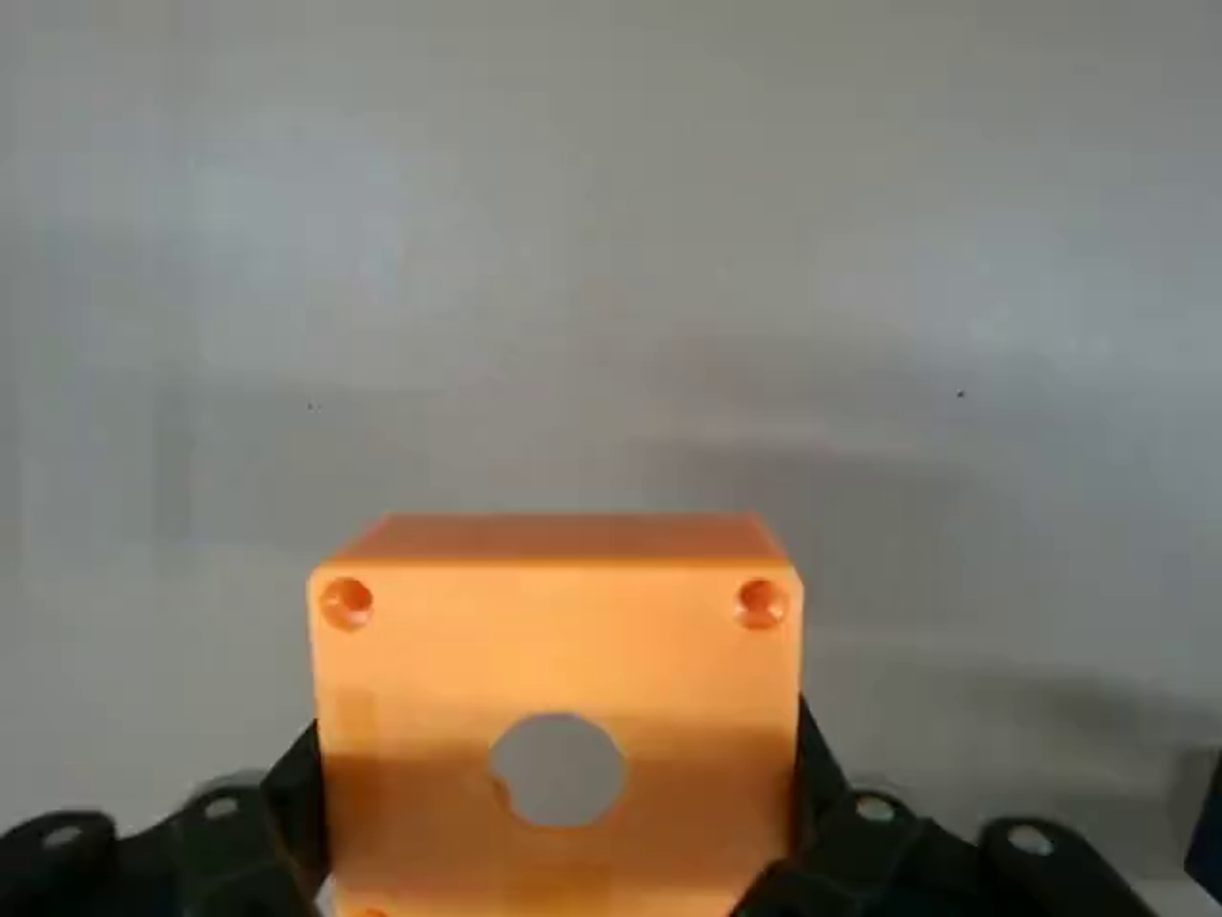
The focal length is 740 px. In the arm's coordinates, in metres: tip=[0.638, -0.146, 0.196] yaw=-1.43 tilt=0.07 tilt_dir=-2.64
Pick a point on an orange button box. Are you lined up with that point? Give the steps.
Orange button box: at (556, 707)
Where the gripper would land: (575, 709)
Gap right in the picture ≈ -0.001 m
Gap up in the picture ≈ 0.020 m
Picture right, in the arm's axes = (cos(yaw), sin(yaw)) = (cos(-1.43), sin(-1.43)) = (0.140, -0.990)
Picture up, in the arm's axes = (-sin(yaw), cos(yaw)) = (0.990, 0.140)
Move = gap right × picture right + gap up × picture up = -0.001 × (0.140, -0.990) + 0.020 × (0.990, 0.140) = (0.020, 0.004) m
Target = tip + move = (0.638, -0.146) + (0.020, 0.004) = (0.658, -0.142) m
Distance to move = √(0.020² + 0.004²) = 0.02040 m
Lined up (within 0.02 m)? 0.02040 ≥ 0.02, so no
